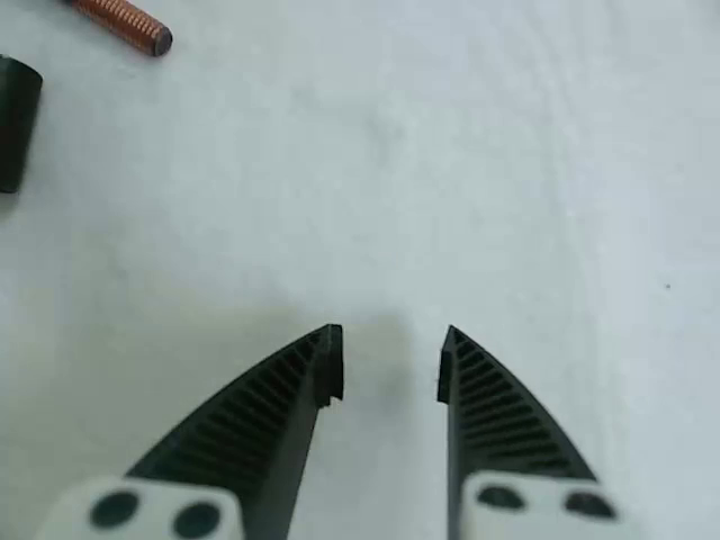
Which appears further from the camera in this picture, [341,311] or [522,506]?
[341,311]

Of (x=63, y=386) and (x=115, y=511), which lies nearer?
(x=115, y=511)

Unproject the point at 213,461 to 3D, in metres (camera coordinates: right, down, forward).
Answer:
(-0.027, 0.033, 0.087)

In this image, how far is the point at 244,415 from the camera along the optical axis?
0.098 metres

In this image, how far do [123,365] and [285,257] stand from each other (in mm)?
53

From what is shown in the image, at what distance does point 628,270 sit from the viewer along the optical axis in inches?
5.69

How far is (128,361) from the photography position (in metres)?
0.140

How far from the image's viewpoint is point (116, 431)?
0.454 feet

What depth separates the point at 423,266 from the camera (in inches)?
5.65

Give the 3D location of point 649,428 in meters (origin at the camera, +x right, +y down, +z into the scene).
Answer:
(0.077, 0.043, 0.140)

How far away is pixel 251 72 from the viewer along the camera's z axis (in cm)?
14.9

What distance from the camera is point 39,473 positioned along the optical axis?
137 millimetres

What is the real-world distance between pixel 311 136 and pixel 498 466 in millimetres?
102

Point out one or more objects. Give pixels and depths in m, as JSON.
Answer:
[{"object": "black sleeve", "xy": [17, 123], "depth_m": 0.142}]

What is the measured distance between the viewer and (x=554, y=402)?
5.53 inches

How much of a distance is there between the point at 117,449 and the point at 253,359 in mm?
44

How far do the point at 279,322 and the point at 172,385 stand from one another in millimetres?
34
